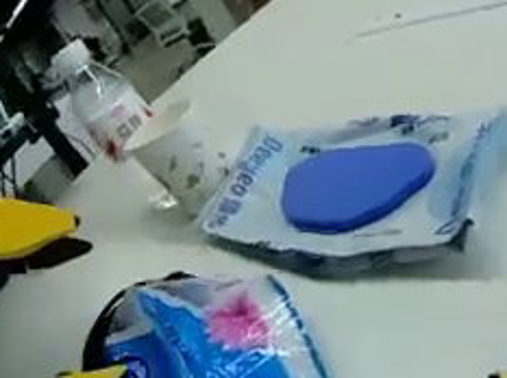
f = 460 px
If the camera had to dodge the cup, which way should it dodge, left or right?
Right.
If the robot shifts sideways to the camera's left, does it go away from or toward the cup?
Toward.
